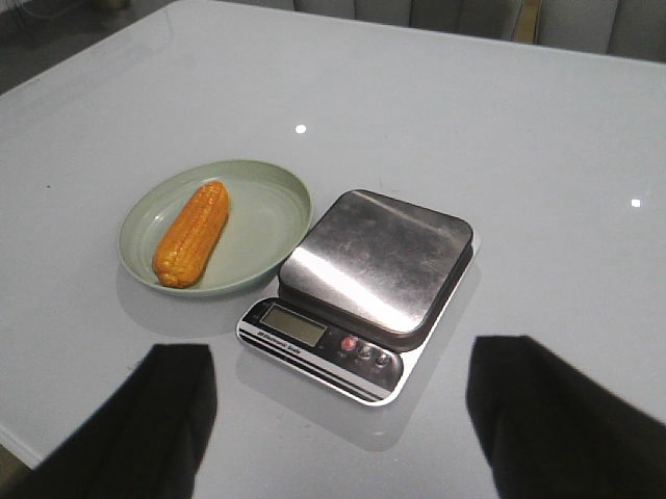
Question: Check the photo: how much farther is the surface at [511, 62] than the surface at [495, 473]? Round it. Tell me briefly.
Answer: Roughly 66 cm farther from the camera.

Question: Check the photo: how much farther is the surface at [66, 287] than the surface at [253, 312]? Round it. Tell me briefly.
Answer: Roughly 8 cm farther from the camera.

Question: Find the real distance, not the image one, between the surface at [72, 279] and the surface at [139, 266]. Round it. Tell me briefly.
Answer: Estimated: 8 cm.

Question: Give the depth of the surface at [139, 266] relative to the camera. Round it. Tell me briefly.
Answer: I'd say 50 cm.

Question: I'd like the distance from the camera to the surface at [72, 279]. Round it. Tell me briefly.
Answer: Its depth is about 52 cm.

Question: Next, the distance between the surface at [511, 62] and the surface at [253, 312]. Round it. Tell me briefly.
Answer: It comes to 56 cm.

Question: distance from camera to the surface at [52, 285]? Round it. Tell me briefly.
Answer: 51 cm or so.

